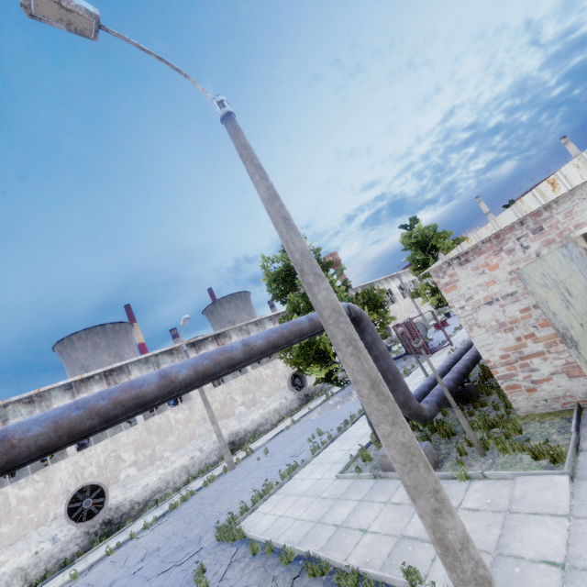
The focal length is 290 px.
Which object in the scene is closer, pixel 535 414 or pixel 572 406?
pixel 572 406

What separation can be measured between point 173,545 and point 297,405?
58.8ft

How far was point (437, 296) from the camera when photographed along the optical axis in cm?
2142

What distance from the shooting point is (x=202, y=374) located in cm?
591

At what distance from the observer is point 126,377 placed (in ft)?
72.4

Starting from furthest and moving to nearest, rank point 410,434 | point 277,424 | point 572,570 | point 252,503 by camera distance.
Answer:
point 277,424 > point 252,503 > point 572,570 > point 410,434

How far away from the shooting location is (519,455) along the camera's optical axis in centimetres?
705

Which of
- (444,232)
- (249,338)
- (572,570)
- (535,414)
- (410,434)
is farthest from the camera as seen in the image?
(444,232)

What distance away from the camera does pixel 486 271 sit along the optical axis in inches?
337

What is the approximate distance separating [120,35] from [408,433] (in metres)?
7.14

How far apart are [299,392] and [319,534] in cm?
2144

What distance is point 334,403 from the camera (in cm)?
2388

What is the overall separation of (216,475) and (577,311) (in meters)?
20.2

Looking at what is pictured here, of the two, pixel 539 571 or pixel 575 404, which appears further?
pixel 575 404

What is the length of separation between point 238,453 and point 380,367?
61.5 ft

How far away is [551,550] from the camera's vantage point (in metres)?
4.58

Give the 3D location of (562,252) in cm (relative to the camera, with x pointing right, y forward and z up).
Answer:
(600, 655, 91)

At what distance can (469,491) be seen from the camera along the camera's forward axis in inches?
264

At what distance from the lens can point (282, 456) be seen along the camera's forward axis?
1664 cm

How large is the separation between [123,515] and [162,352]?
35.5 feet

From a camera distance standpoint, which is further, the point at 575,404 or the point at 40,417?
the point at 575,404

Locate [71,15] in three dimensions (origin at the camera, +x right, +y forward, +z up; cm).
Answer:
(-307, 407, 386)

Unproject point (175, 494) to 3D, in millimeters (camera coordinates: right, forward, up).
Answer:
(-8025, 19984, -13708)
